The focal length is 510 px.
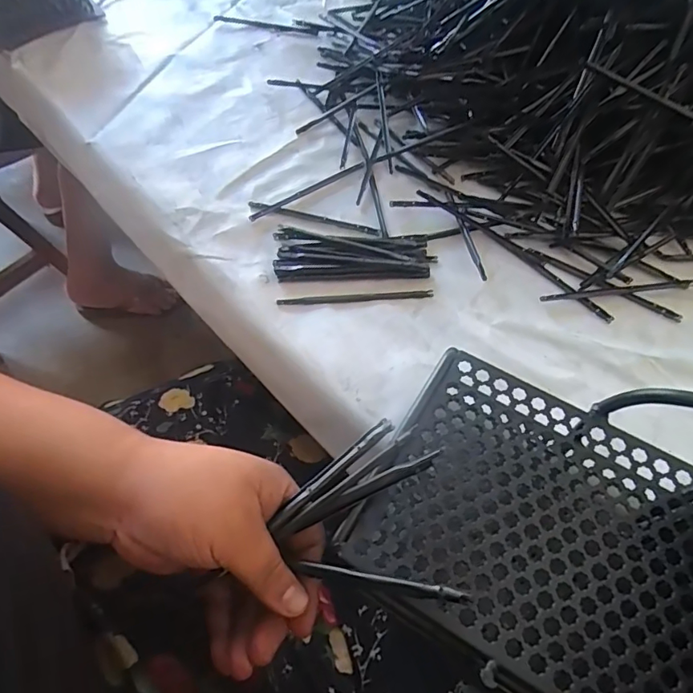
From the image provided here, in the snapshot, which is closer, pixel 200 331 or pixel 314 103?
pixel 314 103

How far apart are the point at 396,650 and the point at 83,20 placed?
79.7 cm

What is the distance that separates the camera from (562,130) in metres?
0.460

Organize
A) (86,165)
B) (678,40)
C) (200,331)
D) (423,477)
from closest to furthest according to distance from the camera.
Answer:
(423,477)
(678,40)
(86,165)
(200,331)

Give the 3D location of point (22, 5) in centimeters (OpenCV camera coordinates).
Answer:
(-38.7, -40.7, 60.4)

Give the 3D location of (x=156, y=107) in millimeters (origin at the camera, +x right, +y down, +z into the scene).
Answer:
(-214, -269, 568)

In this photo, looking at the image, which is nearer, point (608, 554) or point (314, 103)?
point (608, 554)

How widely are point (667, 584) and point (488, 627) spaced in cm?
9.3

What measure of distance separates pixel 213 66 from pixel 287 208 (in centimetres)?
25.4

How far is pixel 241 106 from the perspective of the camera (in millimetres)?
573

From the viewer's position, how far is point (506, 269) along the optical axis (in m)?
0.446

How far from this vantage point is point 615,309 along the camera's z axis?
0.423m

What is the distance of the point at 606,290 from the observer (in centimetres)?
43.0

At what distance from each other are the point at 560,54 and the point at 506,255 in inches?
8.13

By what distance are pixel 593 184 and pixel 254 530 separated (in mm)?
426

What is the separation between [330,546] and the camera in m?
0.263

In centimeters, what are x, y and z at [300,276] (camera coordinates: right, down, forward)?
(-4.1, -6.3, 45.3)

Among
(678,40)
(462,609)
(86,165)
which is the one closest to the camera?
(462,609)

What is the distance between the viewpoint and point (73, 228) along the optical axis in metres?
0.985

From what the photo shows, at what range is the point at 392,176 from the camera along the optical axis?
1.700 feet

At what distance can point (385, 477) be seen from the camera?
267mm

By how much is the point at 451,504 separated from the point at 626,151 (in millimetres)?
366

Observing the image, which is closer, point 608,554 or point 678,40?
point 608,554
